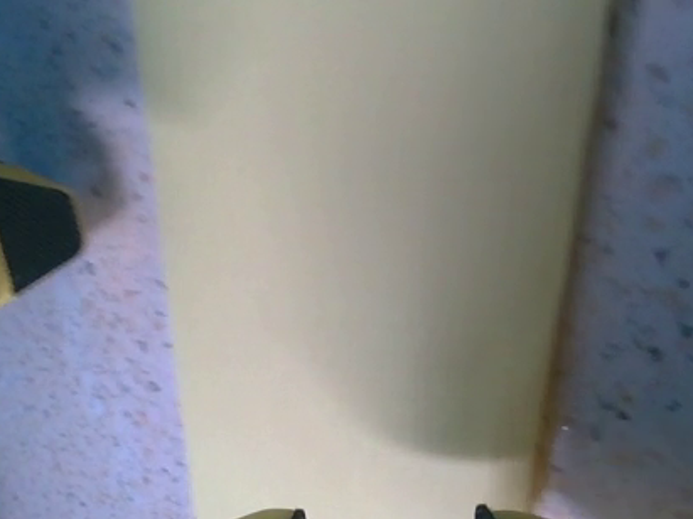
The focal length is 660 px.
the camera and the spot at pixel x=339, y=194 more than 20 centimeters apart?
No.

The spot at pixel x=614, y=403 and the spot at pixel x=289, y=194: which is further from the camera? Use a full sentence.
For the spot at pixel x=614, y=403 versus the spot at pixel x=289, y=194, the deeper object is the spot at pixel x=289, y=194.

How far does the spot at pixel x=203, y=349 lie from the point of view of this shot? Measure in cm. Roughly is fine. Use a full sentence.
The range from the camera to the spot at pixel x=203, y=349 is 16 centimeters.

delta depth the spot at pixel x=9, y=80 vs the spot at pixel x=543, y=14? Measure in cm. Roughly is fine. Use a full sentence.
The range offset of the spot at pixel x=9, y=80 beyond the spot at pixel x=543, y=14 is 11 centimeters.

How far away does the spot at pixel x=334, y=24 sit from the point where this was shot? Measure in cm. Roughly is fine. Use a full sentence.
Along the camera's viewing axis, the spot at pixel x=334, y=24 is 10 centimeters out.

